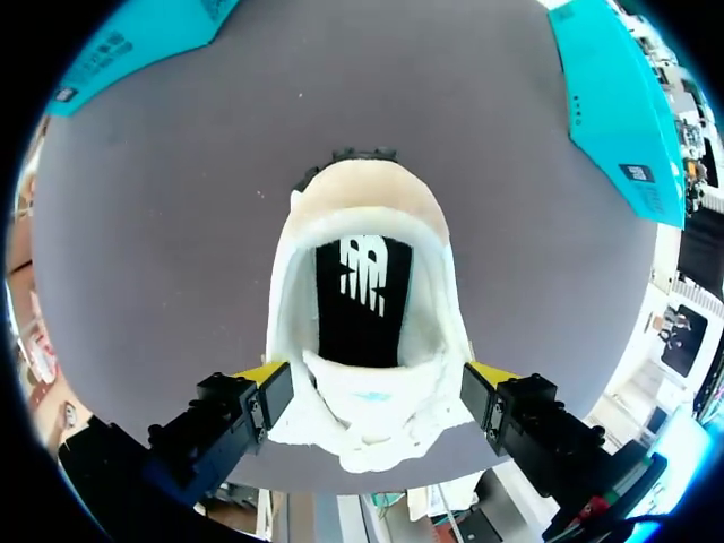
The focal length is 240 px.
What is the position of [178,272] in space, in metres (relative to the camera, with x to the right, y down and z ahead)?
(-0.177, -0.006, 0.156)

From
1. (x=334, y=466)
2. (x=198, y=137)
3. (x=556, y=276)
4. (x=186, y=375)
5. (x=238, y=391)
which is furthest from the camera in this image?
(x=334, y=466)

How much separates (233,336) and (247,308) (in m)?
0.04

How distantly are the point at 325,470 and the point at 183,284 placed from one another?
1.045 feet

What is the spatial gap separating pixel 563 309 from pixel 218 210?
0.41 metres

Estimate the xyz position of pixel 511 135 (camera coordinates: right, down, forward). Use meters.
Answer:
(0.131, -0.140, 0.174)

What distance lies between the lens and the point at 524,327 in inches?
9.73

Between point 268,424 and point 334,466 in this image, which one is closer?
point 268,424

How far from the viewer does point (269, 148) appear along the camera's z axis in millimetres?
146

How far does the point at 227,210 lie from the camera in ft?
0.50

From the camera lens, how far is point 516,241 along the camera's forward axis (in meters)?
0.21

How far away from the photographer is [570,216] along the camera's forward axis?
0.22 metres

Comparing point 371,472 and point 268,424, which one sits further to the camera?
point 371,472

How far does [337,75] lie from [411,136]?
8.0 cm

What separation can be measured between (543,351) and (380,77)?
382mm

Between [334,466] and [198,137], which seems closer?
[198,137]

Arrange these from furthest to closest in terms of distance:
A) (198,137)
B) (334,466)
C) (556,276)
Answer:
(334,466) → (556,276) → (198,137)

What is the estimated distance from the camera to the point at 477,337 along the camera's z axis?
23.5 cm

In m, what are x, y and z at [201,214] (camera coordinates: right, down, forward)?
(-0.141, -0.052, 0.149)

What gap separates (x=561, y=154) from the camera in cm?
18.9

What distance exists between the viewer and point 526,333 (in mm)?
251

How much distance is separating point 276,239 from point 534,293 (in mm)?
272

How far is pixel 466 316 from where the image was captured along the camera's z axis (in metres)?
0.22
